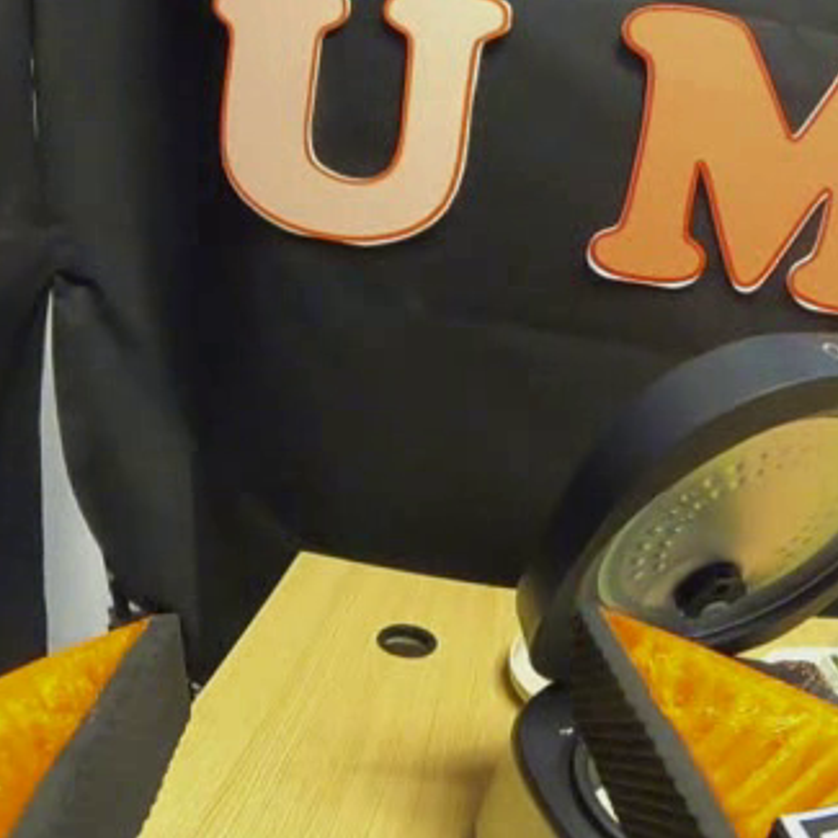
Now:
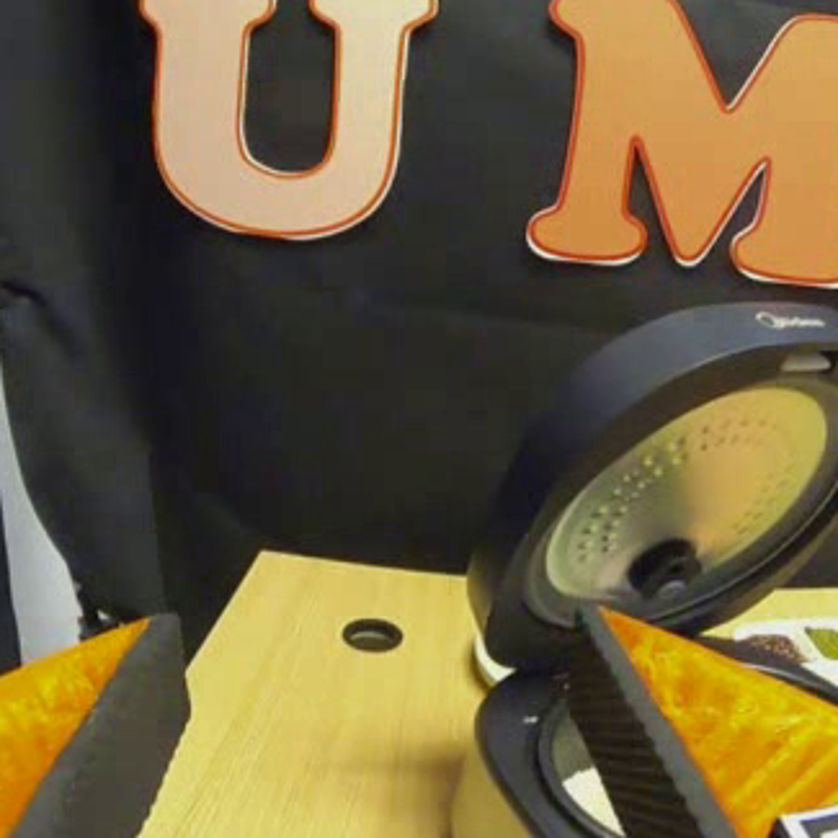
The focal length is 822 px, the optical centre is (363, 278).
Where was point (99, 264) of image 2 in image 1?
[158, 259]
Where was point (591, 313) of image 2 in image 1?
[648, 334]
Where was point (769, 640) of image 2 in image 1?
[797, 666]
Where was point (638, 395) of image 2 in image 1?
[703, 419]
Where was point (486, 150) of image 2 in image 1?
[551, 167]
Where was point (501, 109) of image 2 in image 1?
[568, 127]
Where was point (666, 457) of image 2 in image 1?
[723, 480]
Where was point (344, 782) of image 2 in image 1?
[370, 785]
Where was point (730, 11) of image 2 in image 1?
[800, 40]
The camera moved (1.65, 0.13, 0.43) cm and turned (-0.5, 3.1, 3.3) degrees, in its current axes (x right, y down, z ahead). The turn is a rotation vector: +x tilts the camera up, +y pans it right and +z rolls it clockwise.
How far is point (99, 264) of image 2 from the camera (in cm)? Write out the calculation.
Match in image 1: (158, 259)
Lens distortion: too large to triangulate
Estimated depth ~ 101.7 cm
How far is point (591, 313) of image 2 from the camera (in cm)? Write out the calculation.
Match in image 1: (648, 334)
Lens distortion: too large to triangulate
Estimated depth ~ 83.7 cm
